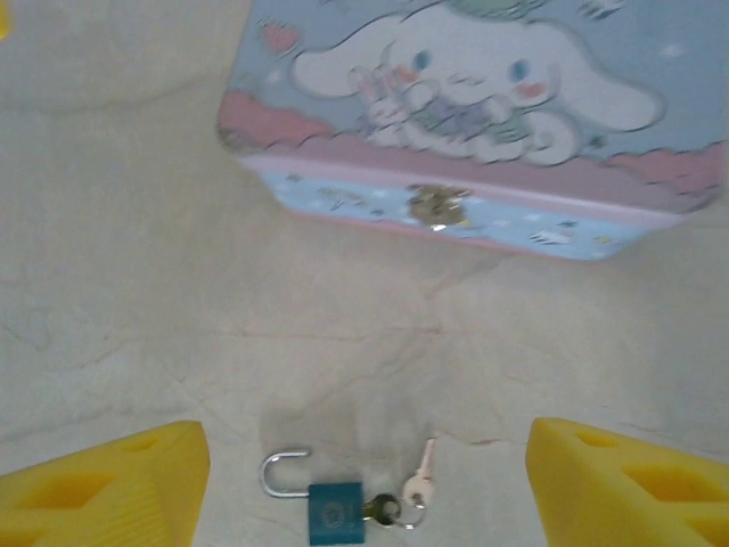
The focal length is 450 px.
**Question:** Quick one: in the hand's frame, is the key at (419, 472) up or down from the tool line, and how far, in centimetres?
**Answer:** The up/down move of the end effector in its own frame that lines it up with the key at (419, 472) is 9.7 cm down.

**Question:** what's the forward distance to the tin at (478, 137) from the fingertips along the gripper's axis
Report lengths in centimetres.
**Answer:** About 9.1 cm along the axis.

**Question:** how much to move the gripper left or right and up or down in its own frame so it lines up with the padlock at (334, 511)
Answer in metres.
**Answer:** The alignment correction needed for the padlock at (334, 511) in gripper coordinates is 0.013 m left and 0.106 m down.

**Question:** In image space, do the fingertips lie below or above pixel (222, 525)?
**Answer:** The fingertips appear above pixel (222, 525) in the image.

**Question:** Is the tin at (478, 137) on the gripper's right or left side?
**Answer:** I'd say right.

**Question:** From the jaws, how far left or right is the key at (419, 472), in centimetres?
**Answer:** 2.6 cm right or so.

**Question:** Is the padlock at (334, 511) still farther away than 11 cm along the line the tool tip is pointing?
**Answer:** no

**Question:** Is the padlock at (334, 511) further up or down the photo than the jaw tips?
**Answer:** In the photo, the padlock at (334, 511) appears further down.

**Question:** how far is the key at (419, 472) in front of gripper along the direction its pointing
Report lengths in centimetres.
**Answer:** It's 7.4 cm.

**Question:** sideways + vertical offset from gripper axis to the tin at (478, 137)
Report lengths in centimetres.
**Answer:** To line the gripper up with the tin at (478, 137) in its own frame, it should move 3.9 cm right and 4.7 cm up.

